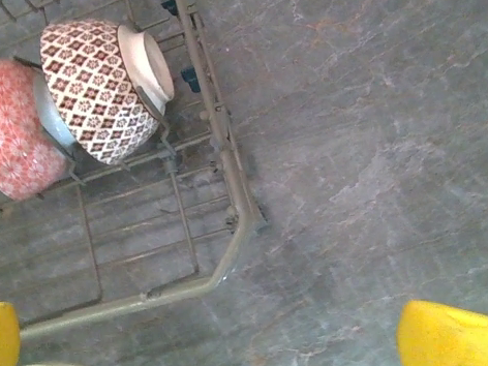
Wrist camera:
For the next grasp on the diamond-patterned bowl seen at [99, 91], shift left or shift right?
left

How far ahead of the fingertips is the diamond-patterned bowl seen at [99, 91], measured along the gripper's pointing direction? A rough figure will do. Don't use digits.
nineteen centimetres

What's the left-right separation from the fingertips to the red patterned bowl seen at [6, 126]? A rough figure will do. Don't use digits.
left by fourteen centimetres

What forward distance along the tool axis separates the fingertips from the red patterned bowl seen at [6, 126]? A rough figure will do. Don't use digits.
nineteen centimetres

